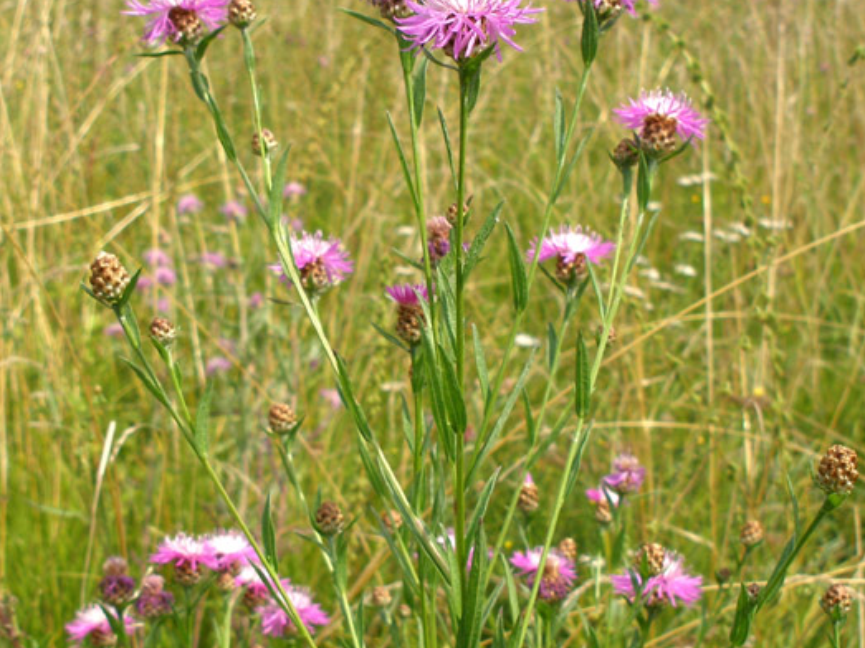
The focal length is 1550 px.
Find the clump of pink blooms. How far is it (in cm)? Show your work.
Location: (465, 14)
Edges: (399, 22), (543, 9)
Span in pixels = sqrt((543 - 399)**2 + (22 - 9)**2) = 145 px
Actual span ~ 3.9 cm
Depth = focal length * actual span / span in pixels = 1550 * 3.9 / 145 = 41.7 cm
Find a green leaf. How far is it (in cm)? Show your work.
Location: (516, 271)
Edges: (506, 223), (521, 311)
Span in pixels = sqrt((521 - 506)**2 + (311 - 223)**2) = 89 px
Actual span ~ 2.5 cm
Depth = focal length * actual span / span in pixels = 1550 * 2.5 / 89 = 43.5 cm
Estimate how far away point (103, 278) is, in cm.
44.2
